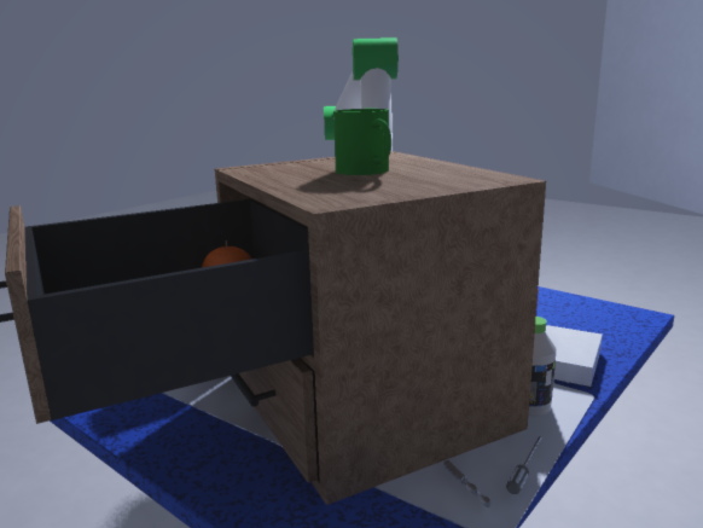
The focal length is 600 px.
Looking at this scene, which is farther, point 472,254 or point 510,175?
point 510,175

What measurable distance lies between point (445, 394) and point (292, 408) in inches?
7.27

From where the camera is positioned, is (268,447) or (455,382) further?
(268,447)

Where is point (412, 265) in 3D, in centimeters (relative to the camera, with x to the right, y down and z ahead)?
(6.6, 0.1, 65.1)

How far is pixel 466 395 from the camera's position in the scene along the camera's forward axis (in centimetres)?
74.5

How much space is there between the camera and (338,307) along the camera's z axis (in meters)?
0.620

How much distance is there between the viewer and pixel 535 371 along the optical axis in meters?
0.826

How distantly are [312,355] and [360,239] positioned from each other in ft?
0.459

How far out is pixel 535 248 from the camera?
2.407 ft

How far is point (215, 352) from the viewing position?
1.954 ft

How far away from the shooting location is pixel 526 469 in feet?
2.340

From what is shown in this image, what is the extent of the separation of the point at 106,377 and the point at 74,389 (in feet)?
0.095

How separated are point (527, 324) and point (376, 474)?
0.870 ft

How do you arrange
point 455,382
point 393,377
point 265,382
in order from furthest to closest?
point 265,382, point 455,382, point 393,377

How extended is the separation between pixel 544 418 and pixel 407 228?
1.275 feet

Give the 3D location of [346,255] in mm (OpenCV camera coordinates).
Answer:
(-5, -9, 608)

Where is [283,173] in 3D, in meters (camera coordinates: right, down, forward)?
(-0.094, -0.124, 0.818)

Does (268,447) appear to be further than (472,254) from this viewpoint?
Yes

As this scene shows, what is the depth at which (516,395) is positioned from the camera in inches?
31.06

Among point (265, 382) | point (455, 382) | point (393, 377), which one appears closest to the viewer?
point (393, 377)

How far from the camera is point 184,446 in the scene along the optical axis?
31.46 inches

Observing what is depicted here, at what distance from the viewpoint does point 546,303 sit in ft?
4.097

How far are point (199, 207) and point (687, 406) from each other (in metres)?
1.969
